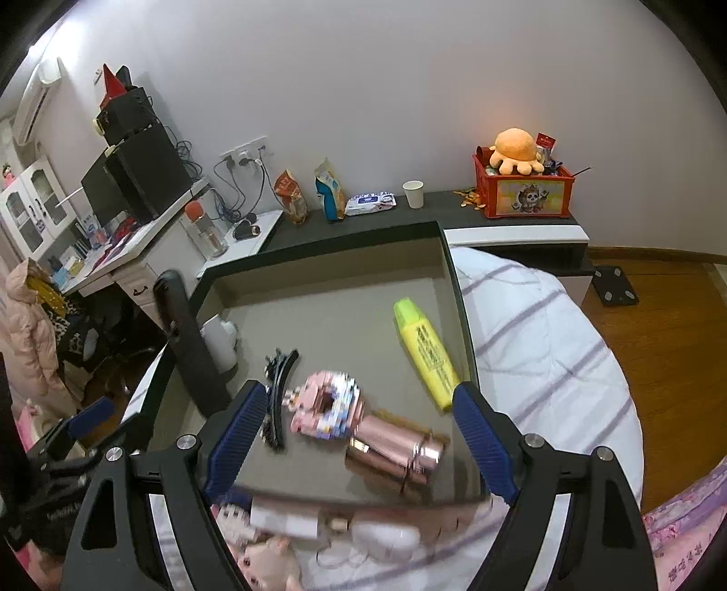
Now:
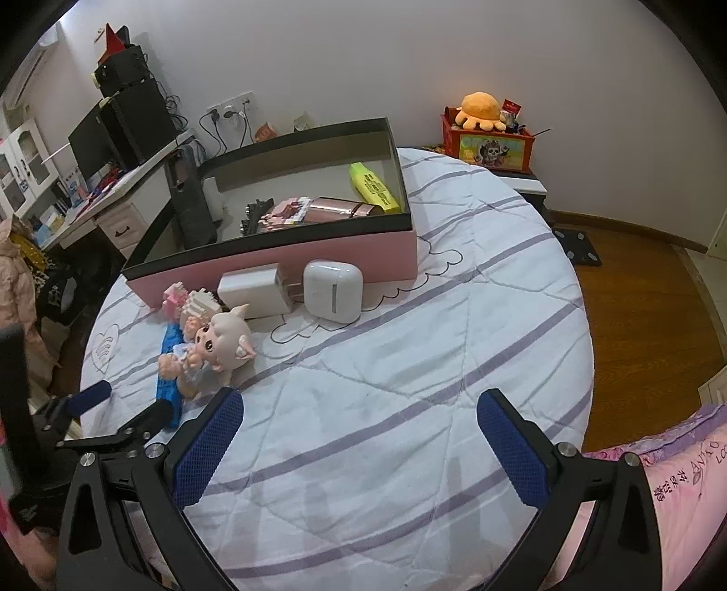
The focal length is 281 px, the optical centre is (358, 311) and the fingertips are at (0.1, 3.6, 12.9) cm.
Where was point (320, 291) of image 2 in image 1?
[371, 545]
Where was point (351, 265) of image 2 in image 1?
[406, 527]
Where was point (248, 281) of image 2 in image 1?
[286, 527]
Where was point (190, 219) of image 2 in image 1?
[197, 378]
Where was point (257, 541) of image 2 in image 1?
out of view
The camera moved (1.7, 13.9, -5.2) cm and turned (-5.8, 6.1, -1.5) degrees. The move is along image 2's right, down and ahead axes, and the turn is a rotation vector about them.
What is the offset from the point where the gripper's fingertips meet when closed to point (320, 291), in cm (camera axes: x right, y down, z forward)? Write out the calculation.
Same point in image 1: (371, 545)
Lens distortion: too large to triangulate
Estimated depth ≈ 18.6 cm
Right of the camera = (x - centre x) * depth / focal length = (320 - 358) * 18.6 / 281 = -2.5 cm
Down from the camera = (y - centre y) * depth / focal length = (291 - 311) * 18.6 / 281 = -1.3 cm
Offset = (right, down, depth) - fingertips = (-2.5, -1.3, 18.6) - (0.1, 3.6, 12.9) = (-2.6, -4.9, 5.7) cm
Between the fingers? no
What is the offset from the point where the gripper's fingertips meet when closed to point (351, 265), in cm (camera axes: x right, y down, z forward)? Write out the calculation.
Same point in image 1: (406, 527)
Lens distortion: too large to triangulate
Estimated depth ≈ 18.6 cm
Right of the camera = (x - centre x) * depth / focal length = (351 - 358) * 18.6 / 281 = -0.5 cm
Down from the camera = (y - centre y) * depth / focal length = (265 - 311) * 18.6 / 281 = -3.0 cm
Offset = (right, down, depth) - fingertips = (-0.5, -3.0, 18.6) - (0.1, 3.6, 12.9) = (-0.6, -6.6, 5.7) cm
Between the fingers? no
